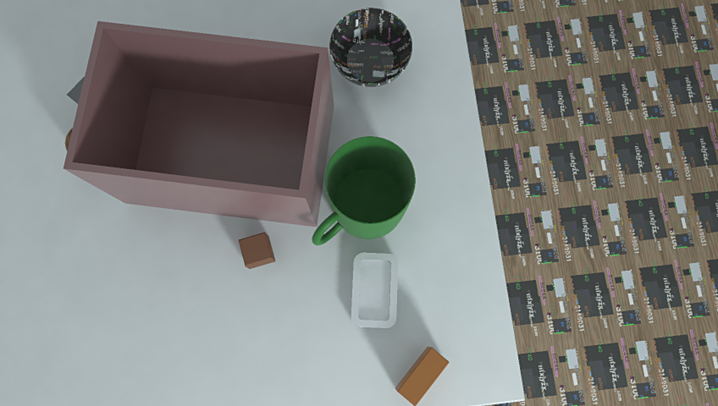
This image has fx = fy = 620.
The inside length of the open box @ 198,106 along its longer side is 9.3 inches.
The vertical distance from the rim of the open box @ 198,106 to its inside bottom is 6.5 inches.
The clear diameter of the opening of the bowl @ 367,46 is 4.1 inches.
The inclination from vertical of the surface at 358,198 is 90 degrees.
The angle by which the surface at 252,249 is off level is 0 degrees.
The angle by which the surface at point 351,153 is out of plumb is 1 degree.
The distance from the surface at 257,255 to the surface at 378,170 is 7.5 inches.
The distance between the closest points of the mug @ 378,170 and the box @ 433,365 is 5.7 inches.
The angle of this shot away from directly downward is 12 degrees.
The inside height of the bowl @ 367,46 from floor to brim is 1.7 inches.
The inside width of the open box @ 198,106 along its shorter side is 6.0 inches.
